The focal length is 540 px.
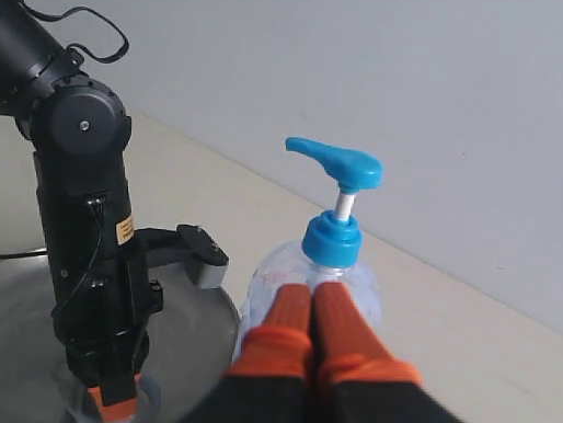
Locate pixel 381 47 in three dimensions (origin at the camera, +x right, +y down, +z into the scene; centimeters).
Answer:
(12.1, -19.7, 63.6)

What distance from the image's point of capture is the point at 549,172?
585 mm

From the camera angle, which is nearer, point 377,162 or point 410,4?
point 377,162

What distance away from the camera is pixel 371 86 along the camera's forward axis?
0.665 meters

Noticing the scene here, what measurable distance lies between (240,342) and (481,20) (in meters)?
0.424

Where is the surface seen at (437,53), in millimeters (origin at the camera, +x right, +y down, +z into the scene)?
(178, -181, 601)

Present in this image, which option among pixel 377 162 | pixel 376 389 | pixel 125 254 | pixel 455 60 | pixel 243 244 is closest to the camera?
pixel 376 389

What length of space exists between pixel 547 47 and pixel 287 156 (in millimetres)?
374

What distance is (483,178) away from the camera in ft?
2.072

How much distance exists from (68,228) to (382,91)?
439 millimetres

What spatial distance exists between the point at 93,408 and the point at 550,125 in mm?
510

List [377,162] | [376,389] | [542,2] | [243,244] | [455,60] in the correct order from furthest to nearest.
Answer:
[243,244]
[455,60]
[542,2]
[377,162]
[376,389]

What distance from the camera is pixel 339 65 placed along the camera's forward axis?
0.680 metres

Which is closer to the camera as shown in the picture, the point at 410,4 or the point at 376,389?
the point at 376,389

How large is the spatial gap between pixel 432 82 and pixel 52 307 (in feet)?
1.532

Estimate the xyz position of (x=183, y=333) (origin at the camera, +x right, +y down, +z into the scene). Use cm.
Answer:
(-9.2, 11.5, 52.7)

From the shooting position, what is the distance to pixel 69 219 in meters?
0.338

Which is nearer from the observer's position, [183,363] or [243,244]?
[183,363]

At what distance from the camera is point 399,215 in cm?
72.0

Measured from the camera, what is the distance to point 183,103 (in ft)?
2.844

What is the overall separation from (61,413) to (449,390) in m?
0.346

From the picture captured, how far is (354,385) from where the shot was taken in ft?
0.257

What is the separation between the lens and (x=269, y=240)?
0.698 m
